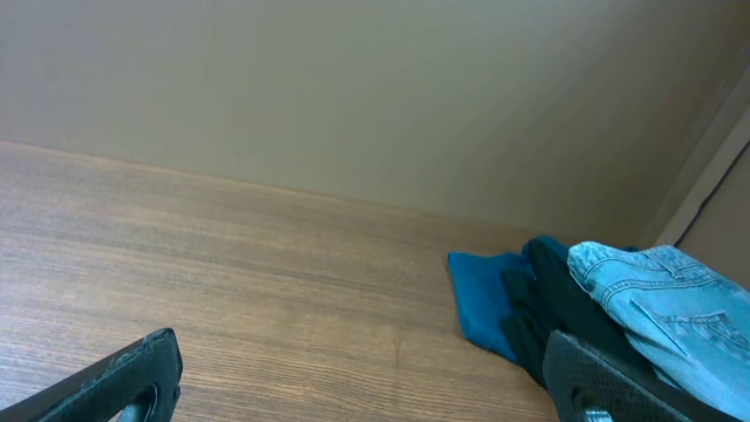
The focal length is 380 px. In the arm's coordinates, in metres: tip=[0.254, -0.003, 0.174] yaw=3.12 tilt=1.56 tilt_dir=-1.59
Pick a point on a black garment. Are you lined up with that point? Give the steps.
Black garment: pixel (566, 311)
Spot straight below the gripper: below the image
Offset right in the image ≈ 0.218 m
Offset up in the image ≈ 0.224 m
Image right, in the arm's axes = (cos(yaw), sin(yaw)) = (cos(3.12), sin(3.12)) = (-1.000, 0.022)
Image up, in the arm's axes = (-sin(yaw), cos(yaw)) = (-0.022, -1.000)
Move = offset right * image right + offset up * image up = 0.218 * (-1.000, 0.022) + 0.224 * (-0.022, -1.000) = (-0.223, -0.219) m
Target = tip + move = (0.254, -0.003) + (-0.223, -0.219) = (0.031, -0.222) m
Distance to move = sqrt((-0.223)^2 + (-0.219)^2) = 0.313 m
Lined up (within 0.02 m)? 0.313 >= 0.02, so no
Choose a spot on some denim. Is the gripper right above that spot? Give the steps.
Denim: pixel (677, 306)
Spot straight below the gripper: below the image
Offset right in the image ≈ 0.345 m
Offset up in the image ≈ 0.244 m
Image right, in the arm's axes = (cos(yaw), sin(yaw)) = (cos(3.12), sin(3.12)) = (-1.000, 0.022)
Image up, in the arm's axes = (-sin(yaw), cos(yaw)) = (-0.022, -1.000)
Move = offset right * image right + offset up * image up = 0.345 * (-1.000, 0.022) + 0.244 * (-0.022, -1.000) = (-0.350, -0.236) m
Target = tip + move = (0.254, -0.003) + (-0.350, -0.236) = (-0.096, -0.239) m
Distance to move = sqrt((-0.350)^2 + (-0.236)^2) = 0.422 m
Lined up (within 0.02 m)? 0.422 >= 0.02, so no
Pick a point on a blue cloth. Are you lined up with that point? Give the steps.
Blue cloth: pixel (483, 305)
Spot straight below the gripper: below the image
Offset right in the image ≈ 0.158 m
Offset up in the image ≈ 0.268 m
Image right, in the arm's axes = (cos(yaw), sin(yaw)) = (cos(3.12), sin(3.12)) = (-1.000, 0.022)
Image up, in the arm's axes = (-sin(yaw), cos(yaw)) = (-0.022, -1.000)
Move = offset right * image right + offset up * image up = 0.158 * (-1.000, 0.022) + 0.268 * (-0.022, -1.000) = (-0.164, -0.265) m
Target = tip + move = (0.254, -0.003) + (-0.164, -0.265) = (0.090, -0.268) m
Distance to move = sqrt((-0.164)^2 + (-0.265)^2) = 0.312 m
Lined up (within 0.02 m)? 0.312 >= 0.02, so no
